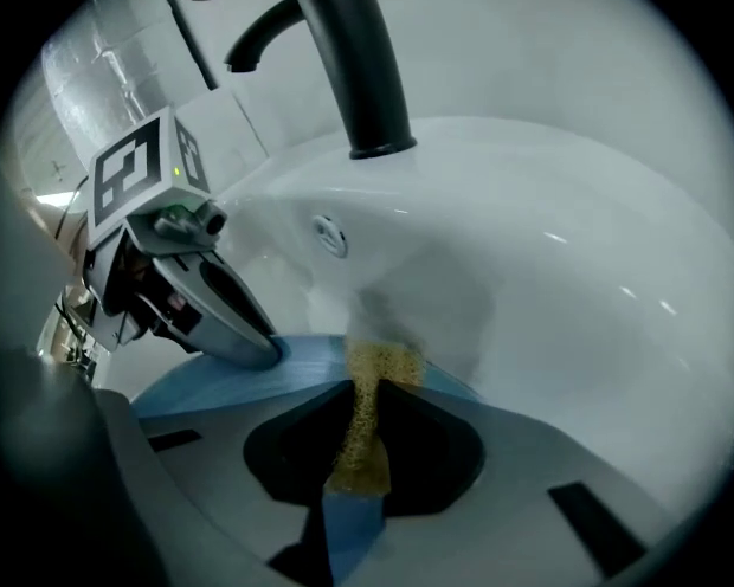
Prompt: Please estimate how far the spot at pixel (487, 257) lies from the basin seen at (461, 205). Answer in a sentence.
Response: The Euclidean distance from the spot at pixel (487, 257) to the basin seen at (461, 205) measures 0.8 inches.

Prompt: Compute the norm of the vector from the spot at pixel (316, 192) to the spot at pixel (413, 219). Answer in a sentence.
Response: Between the spot at pixel (316, 192) and the spot at pixel (413, 219), the distance is 2.7 inches.

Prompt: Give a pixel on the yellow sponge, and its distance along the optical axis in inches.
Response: (369, 406), 3.8 inches

